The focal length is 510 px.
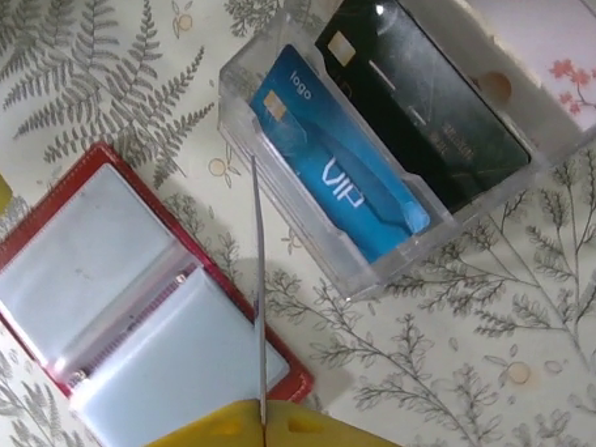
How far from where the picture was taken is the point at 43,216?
0.25 metres

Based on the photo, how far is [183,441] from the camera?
0.07 m

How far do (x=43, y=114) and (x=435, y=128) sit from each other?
7.75 inches

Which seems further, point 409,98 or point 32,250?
point 32,250

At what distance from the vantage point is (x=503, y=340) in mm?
222

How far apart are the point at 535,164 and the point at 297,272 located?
0.11 metres

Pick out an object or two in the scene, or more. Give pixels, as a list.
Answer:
- thin card (260, 285)
- clear box (489, 200)

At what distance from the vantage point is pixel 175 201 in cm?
24.5

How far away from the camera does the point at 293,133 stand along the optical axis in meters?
0.21

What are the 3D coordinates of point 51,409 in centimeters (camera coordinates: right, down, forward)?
(-12.7, 9.6, 25.1)

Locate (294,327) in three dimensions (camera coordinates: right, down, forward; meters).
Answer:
(-0.002, 0.048, 0.235)

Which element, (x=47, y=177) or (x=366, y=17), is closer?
(x=366, y=17)

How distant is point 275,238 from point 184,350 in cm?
6.6

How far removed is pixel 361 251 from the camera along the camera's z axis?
0.21 metres

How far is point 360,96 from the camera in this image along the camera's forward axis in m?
0.20

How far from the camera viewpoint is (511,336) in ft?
0.73

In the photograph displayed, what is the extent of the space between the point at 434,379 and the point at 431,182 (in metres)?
0.09

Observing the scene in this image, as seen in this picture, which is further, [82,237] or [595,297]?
[82,237]
